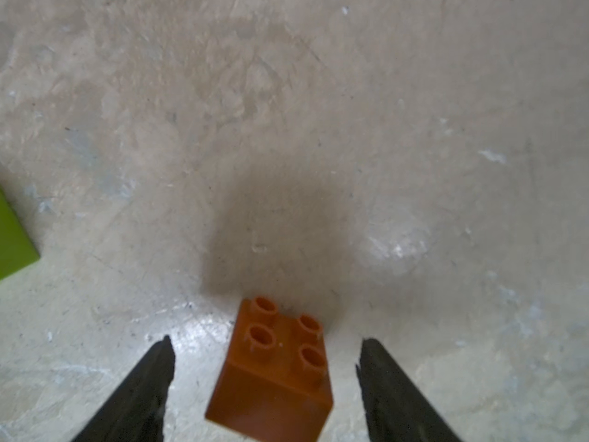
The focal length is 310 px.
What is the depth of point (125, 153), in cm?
11.1
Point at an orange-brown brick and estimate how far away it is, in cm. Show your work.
Location: (273, 395)
Endpoints: (227, 354), (332, 398)
Size in the image = √((332 - 227)² + (398 - 354)²) = 114 px
Physical size ≈ 3.0 cm
Depth = focal length × physical size / size in the image = 310 × 3.0 / 114 = 8.2 cm
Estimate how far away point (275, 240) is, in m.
0.110
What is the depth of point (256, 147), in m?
0.107
